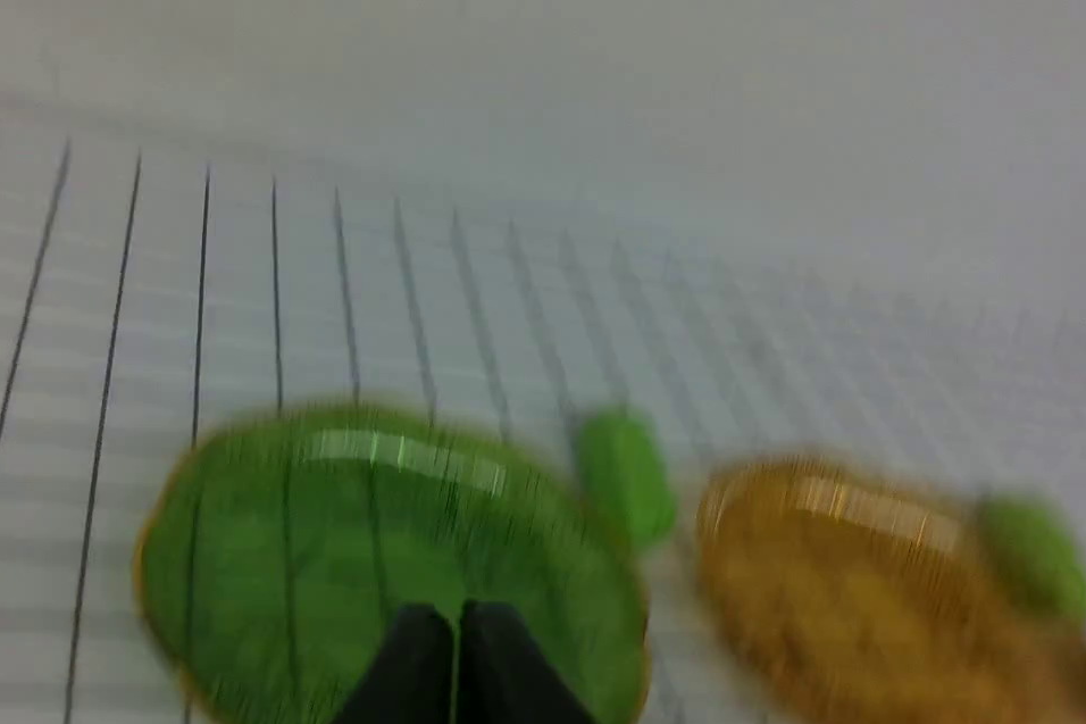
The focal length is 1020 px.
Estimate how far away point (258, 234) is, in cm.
69.6
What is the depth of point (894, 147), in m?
0.84
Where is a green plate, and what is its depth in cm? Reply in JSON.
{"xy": [345, 513], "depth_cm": 53.9}
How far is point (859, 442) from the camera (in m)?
0.75
